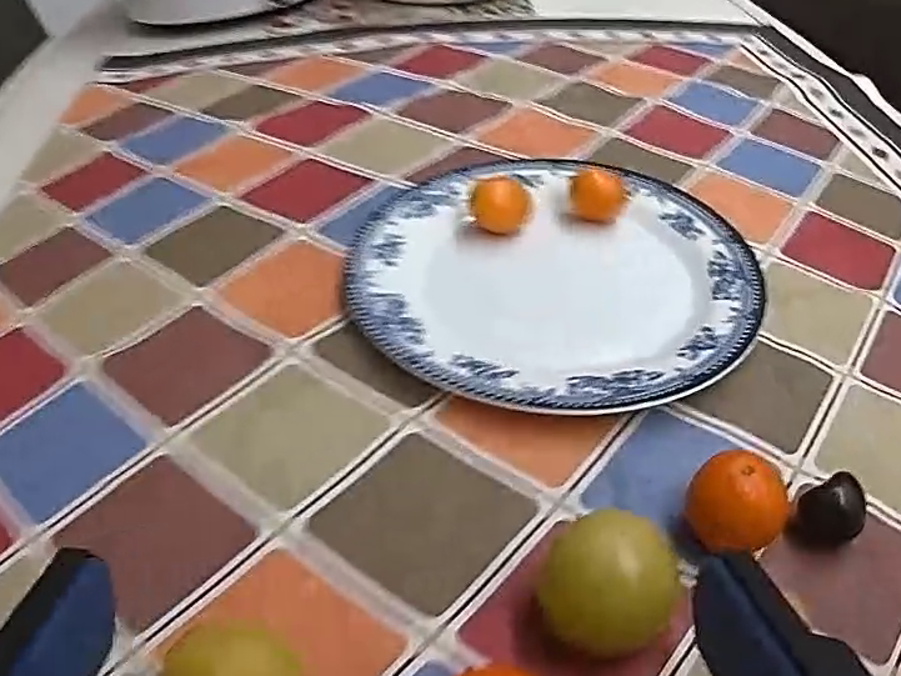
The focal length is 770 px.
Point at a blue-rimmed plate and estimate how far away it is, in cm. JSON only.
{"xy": [714, 361], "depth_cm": 32.5}
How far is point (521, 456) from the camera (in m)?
0.311
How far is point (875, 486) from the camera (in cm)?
28.2
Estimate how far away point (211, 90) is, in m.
0.627
